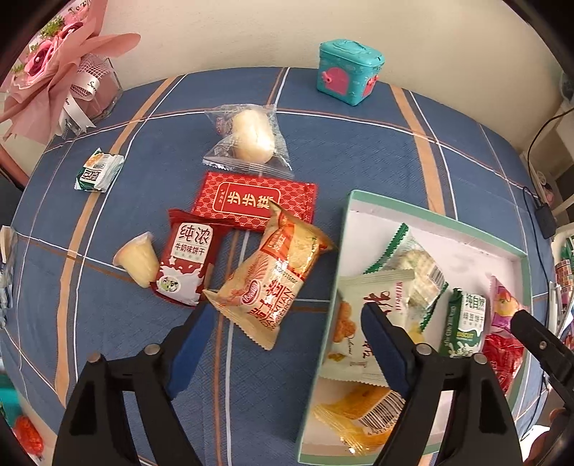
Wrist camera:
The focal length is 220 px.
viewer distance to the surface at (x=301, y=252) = 15.6 cm
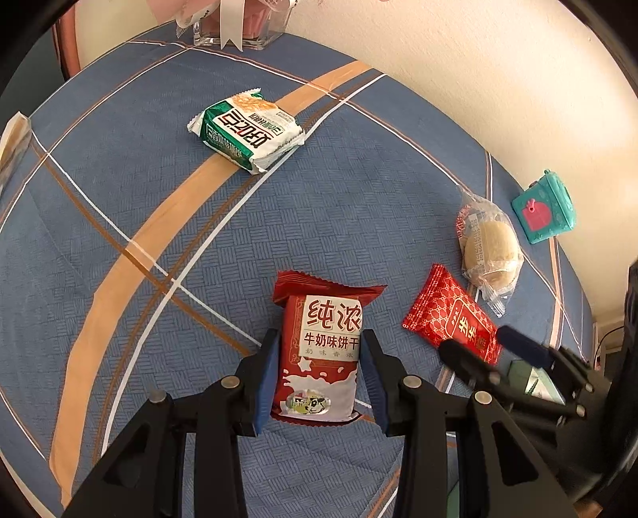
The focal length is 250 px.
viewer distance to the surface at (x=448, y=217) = 19.6 cm
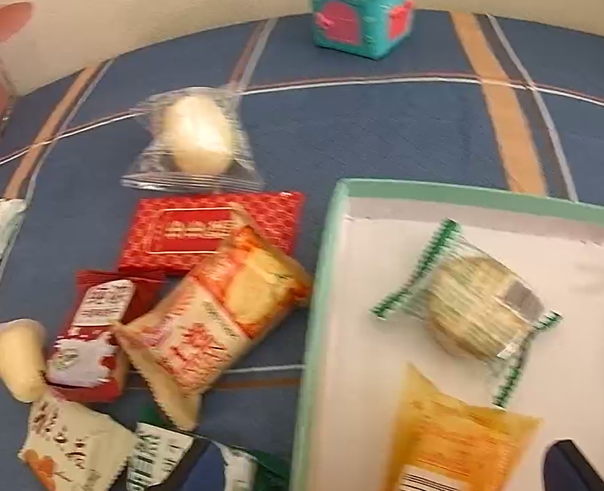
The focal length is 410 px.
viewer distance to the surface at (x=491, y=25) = 36.5 cm
